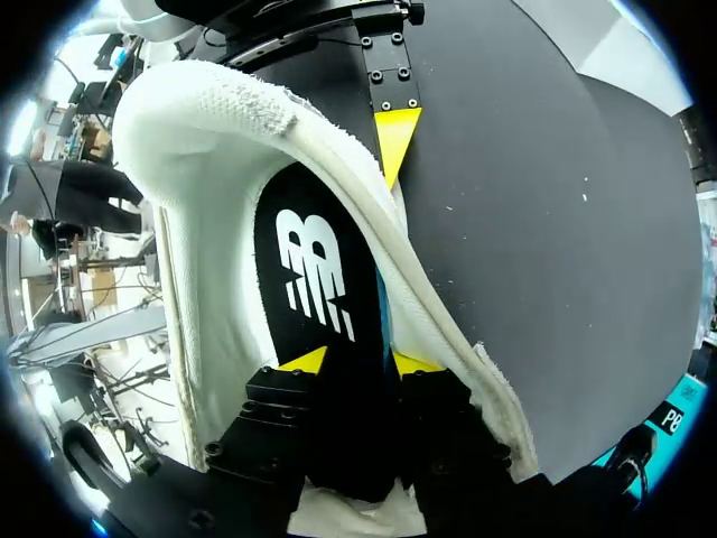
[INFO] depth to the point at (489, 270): 115 millimeters
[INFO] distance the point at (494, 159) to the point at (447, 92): 53 millimeters
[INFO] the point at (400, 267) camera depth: 74 millimeters
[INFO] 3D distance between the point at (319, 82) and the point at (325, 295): 144 millimeters
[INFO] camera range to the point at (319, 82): 129 millimeters
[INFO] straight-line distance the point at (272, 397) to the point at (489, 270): 118 millimeters
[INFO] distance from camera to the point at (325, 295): 110 millimeters
